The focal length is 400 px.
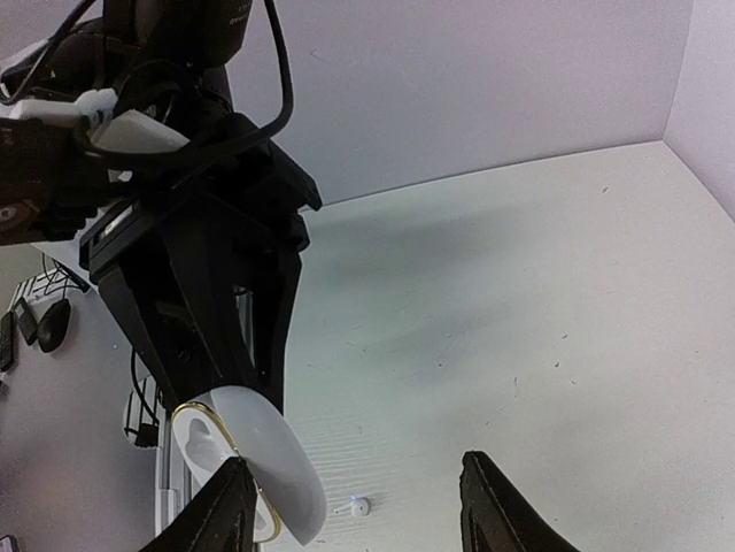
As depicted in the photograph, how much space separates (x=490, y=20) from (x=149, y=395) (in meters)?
0.619

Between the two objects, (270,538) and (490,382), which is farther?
(490,382)

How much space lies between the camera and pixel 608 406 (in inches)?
12.78

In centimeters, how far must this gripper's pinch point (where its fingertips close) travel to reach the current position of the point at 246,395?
4.3

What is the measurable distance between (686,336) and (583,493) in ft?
0.718

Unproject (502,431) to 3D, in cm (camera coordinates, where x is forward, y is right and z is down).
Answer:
(34.0, 13.6, 14.7)

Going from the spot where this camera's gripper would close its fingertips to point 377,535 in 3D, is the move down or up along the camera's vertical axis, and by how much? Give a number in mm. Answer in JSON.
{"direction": "down", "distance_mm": 181}

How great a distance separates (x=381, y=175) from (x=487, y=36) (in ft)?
0.800

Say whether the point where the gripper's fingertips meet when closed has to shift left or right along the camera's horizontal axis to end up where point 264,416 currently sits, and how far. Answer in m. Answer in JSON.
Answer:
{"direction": "left", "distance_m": 0.028}

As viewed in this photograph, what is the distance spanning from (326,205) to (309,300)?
0.169 m

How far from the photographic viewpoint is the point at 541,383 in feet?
1.176

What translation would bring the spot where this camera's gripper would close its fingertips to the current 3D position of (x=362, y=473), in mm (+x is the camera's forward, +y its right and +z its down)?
(251, 3, 134)

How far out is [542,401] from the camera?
0.347 m

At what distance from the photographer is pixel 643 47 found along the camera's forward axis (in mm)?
404

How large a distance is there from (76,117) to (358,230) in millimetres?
456

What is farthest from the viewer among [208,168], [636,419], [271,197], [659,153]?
[659,153]

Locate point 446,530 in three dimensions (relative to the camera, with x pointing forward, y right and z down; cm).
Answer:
(29.6, 7.7, 22.5)

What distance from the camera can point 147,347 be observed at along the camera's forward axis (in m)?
0.128

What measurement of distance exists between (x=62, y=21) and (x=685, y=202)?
0.863 meters

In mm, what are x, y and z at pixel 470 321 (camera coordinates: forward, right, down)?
(419, 121, 49)

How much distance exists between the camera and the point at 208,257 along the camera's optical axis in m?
0.121

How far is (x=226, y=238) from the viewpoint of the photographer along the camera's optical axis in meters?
0.129

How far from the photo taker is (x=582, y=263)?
429 mm

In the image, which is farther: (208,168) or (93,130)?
(208,168)

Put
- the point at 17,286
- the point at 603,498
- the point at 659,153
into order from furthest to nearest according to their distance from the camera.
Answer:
the point at 17,286
the point at 659,153
the point at 603,498

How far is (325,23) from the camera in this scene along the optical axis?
0.376 meters

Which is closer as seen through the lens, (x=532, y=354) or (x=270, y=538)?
(x=270, y=538)
